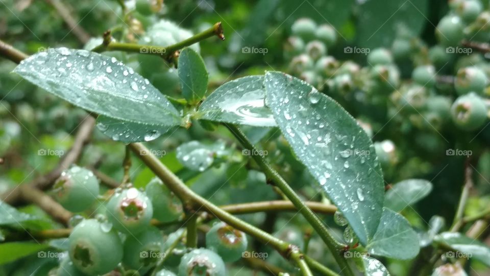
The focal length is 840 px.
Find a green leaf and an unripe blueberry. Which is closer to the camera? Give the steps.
Green leaf: at (330, 150), depth ≈ 16.6 cm
Unripe blueberry: at (76, 189), depth ≈ 20.8 cm
Depths: 16.6 < 20.8
Answer: green leaf
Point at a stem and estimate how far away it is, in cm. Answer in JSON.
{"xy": [160, 49], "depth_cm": 19.6}
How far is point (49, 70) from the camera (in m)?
0.16
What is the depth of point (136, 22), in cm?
23.5
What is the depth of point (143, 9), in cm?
23.6
